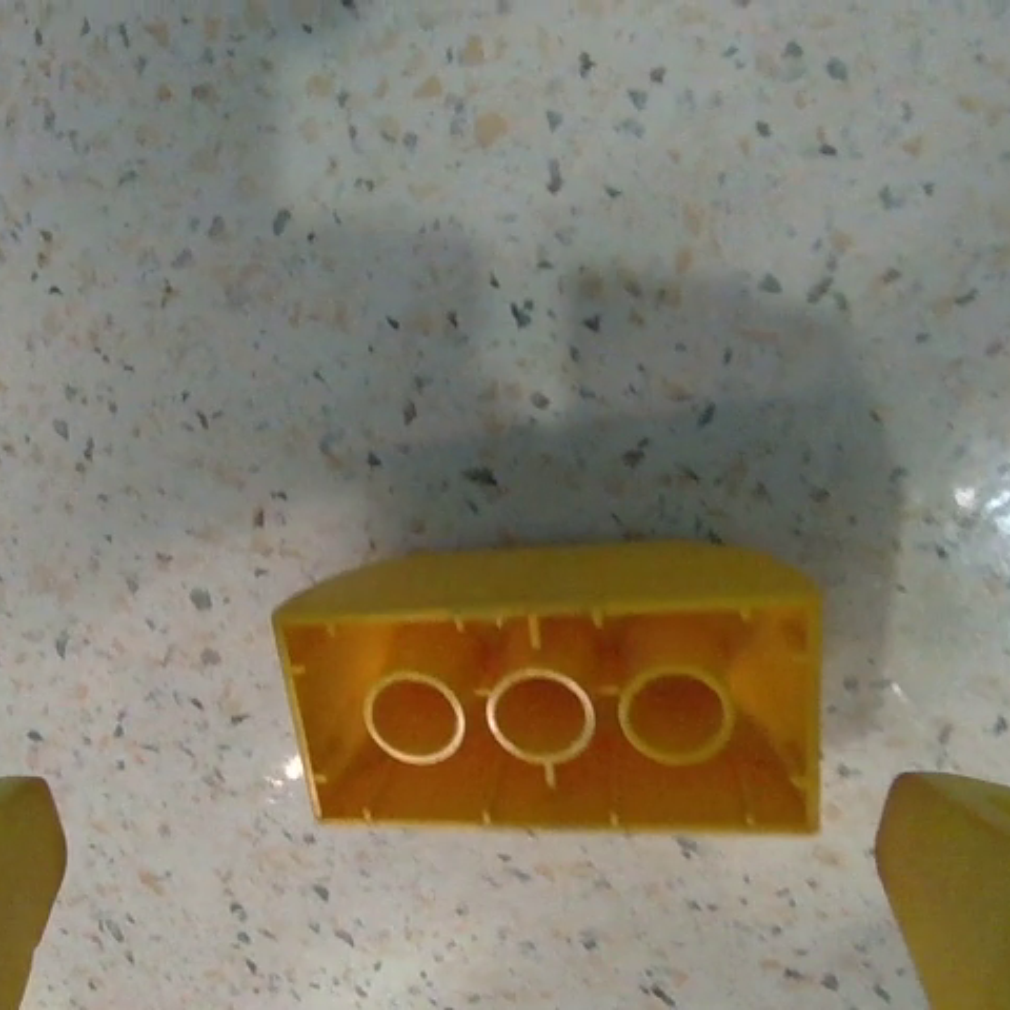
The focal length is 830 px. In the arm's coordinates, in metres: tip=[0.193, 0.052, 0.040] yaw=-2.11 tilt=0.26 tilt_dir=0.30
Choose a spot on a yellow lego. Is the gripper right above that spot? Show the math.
Yellow lego: at (609, 684)
Where the gripper would land: (489, 750)
Gap right in the picture ≈ 0.014 m
Gap up in the picture ≈ 0.010 m
Picture right, in the arm's axes = (cos(yaw), sin(yaw)) = (cos(-2.11), sin(-2.11)) = (-0.513, -0.858)
Picture up, in the arm's axes = (-sin(yaw), cos(yaw)) = (0.858, -0.513)
Move = gap right * picture right + gap up * picture up = 0.014 * (-0.513, -0.858) + 0.010 * (0.858, -0.513) = (0.001, -0.017) m
New position = tip + move = (0.193, 0.052) + (0.001, -0.017) = (0.194, 0.035) m
Distance to move = sqrt(0.001^2 + (-0.017)^2) = 0.017 m
Lined up (within 0.02 m)? 0.017 < 0.02, so yes
